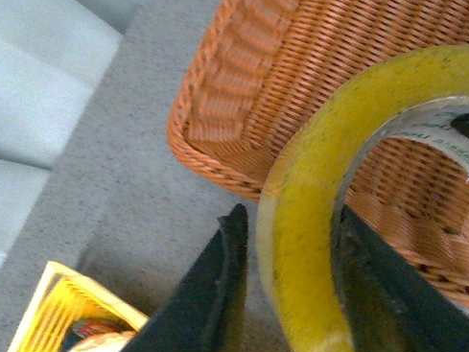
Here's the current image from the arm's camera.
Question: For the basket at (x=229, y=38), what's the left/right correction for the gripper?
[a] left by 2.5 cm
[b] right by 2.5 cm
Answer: a

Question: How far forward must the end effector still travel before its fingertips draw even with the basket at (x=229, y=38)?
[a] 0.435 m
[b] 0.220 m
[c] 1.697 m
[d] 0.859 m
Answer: b

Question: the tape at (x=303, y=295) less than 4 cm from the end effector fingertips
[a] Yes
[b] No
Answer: a

